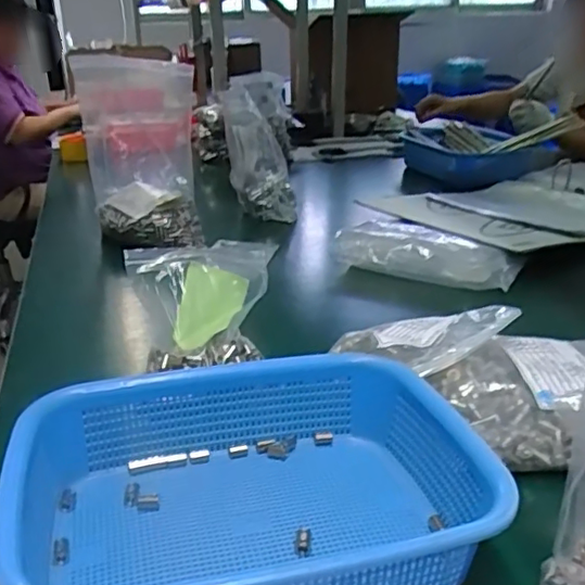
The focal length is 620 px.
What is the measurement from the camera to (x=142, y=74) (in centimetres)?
272.4

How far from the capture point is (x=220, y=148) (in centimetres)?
162.5

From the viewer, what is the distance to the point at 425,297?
86.8 centimetres

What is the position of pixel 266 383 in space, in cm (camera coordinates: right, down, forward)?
(-2.1, 7.2, 48.1)

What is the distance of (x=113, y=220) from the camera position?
96.1 cm

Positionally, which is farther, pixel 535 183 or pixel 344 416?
pixel 535 183

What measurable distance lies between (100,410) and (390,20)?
7.072 ft

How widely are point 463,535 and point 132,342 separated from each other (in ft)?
1.495

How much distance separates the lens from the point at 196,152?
1.670 metres

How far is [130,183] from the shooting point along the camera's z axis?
97.6cm

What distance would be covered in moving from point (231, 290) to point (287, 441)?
0.622ft

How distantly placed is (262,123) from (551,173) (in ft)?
1.954

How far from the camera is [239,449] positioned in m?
0.483

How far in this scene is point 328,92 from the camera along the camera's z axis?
1904 mm

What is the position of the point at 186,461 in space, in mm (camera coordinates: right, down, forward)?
(-83, 131, 470)

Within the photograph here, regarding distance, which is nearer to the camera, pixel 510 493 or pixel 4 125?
pixel 510 493

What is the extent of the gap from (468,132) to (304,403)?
121.1 cm

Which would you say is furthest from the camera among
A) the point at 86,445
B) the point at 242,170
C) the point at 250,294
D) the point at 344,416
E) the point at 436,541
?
the point at 242,170

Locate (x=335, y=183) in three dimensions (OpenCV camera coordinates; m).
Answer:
(0.105, -0.265, 1.570)

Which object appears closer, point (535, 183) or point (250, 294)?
point (250, 294)

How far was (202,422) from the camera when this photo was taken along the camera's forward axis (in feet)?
1.565

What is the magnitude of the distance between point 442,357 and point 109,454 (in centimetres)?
28.7

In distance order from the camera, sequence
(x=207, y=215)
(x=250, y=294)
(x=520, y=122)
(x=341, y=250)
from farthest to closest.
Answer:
1. (x=207, y=215)
2. (x=520, y=122)
3. (x=341, y=250)
4. (x=250, y=294)
